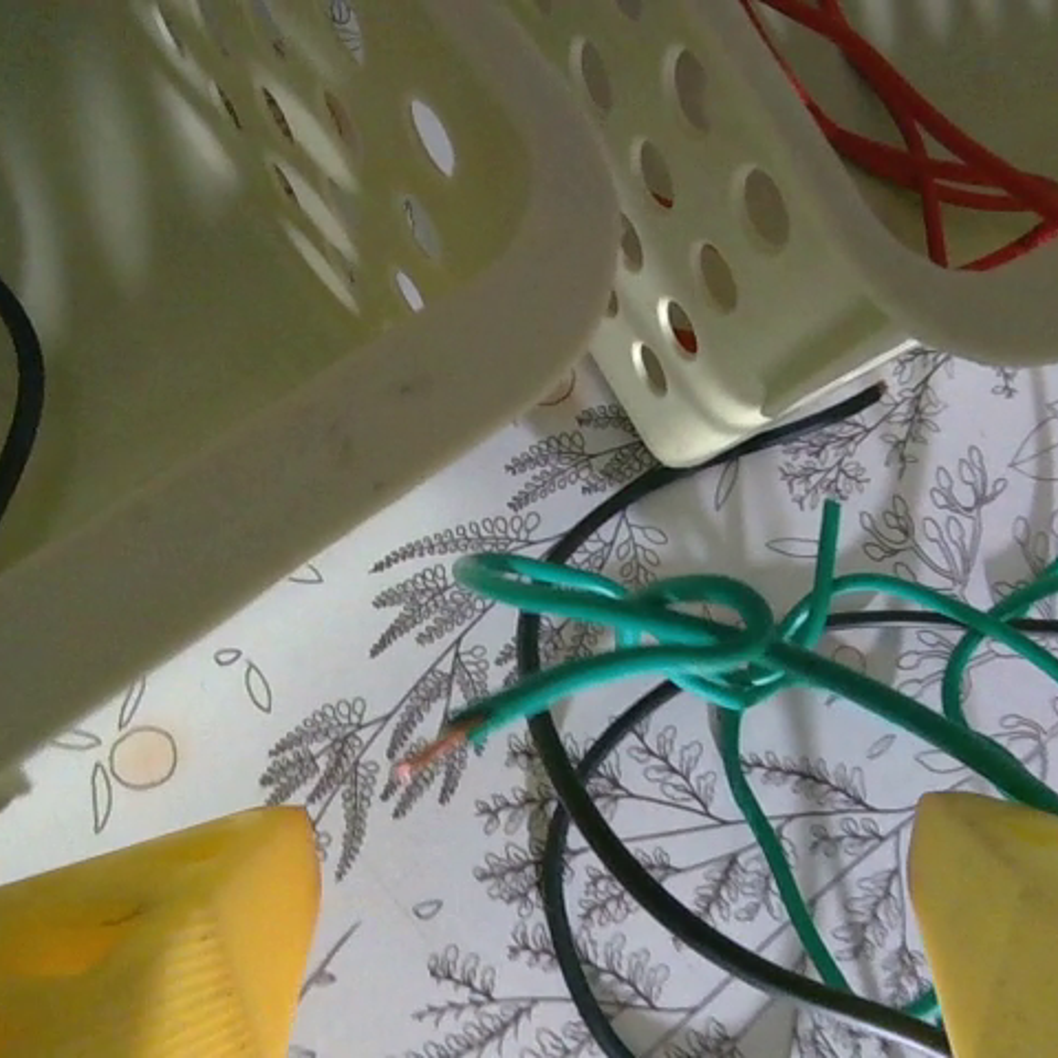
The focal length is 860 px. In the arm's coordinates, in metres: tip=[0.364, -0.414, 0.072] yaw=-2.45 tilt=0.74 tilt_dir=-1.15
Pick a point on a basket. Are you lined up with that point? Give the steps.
Basket: at (776, 274)
Going straight down, the gripper lands at: (538, 816)
Offset right in the picture ≈ 0.014 m
Offset up in the picture ≈ 0.059 m
Picture right, in the arm's axes = (cos(yaw), sin(yaw)) = (cos(-2.45), sin(-2.45)) = (-0.770, -0.638)
Picture up, in the arm's axes = (-sin(yaw), cos(yaw)) = (0.638, -0.770)
Move = offset right × picture right + offset up × picture up = 0.014 × (-0.770, -0.638) + 0.059 × (0.638, -0.770) = (0.027, -0.054) m
New position = tip + move = (0.364, -0.414) + (0.027, -0.054) = (0.391, -0.468) m
Length of the move = √(0.027² + (-0.054)²) = 0.060 m
Lined up (within 0.02 m)? 0.060 ≥ 0.02, so no
